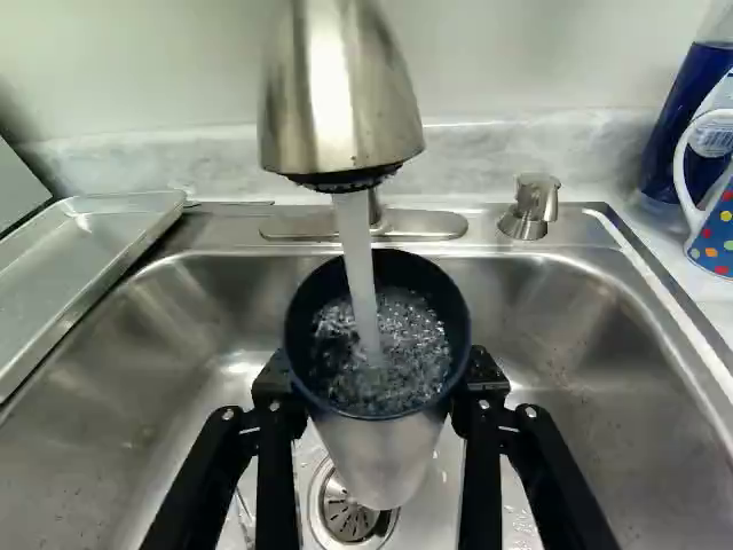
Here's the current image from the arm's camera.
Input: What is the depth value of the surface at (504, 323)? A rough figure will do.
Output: 14 inches
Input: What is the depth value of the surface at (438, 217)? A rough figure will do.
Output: 13 inches
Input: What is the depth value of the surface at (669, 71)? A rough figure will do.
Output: 11 inches
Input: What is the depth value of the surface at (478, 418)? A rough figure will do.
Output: 5 inches
